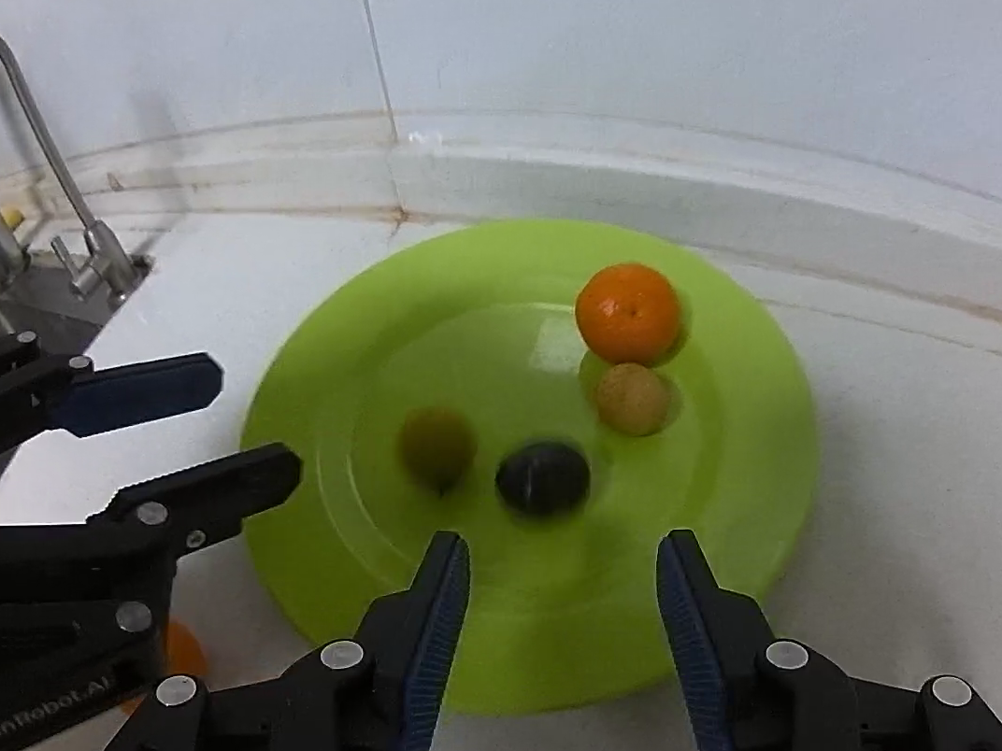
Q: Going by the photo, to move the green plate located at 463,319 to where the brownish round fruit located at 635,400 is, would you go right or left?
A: Right
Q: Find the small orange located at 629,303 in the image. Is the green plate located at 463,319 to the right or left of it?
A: Left
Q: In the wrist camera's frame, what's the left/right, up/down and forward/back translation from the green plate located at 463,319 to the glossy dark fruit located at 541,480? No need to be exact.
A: 0.04 meters to the right, 0.06 meters down, 0.07 meters back
